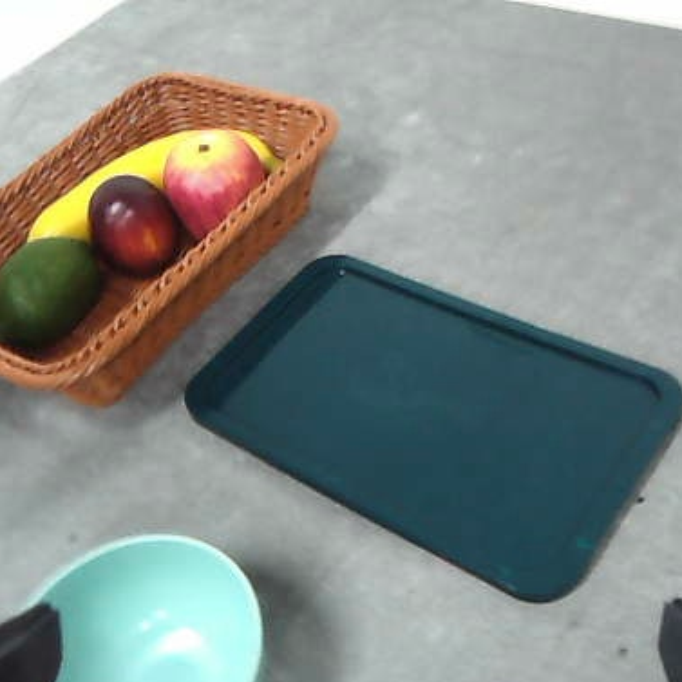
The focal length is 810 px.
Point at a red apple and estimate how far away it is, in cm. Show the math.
Pixel: (214, 178)
Edge pixels: (174, 207), (245, 137)
Size in the image = sqrt((245 - 174)**2 + (207 - 137)**2) = 100 px
Real size ~ 6.5 cm
Distance = focal length * real size / size in the image = 810 * 6.5 / 100 = 52.6 cm
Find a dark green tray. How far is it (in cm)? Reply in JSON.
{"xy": [440, 422], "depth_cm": 47.1}
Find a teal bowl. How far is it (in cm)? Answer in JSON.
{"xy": [149, 668], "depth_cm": 40.1}
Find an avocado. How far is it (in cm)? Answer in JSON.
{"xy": [44, 292], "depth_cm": 51.6}
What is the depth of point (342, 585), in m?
0.420
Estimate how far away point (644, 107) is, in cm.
63.4
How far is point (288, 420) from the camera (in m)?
0.489
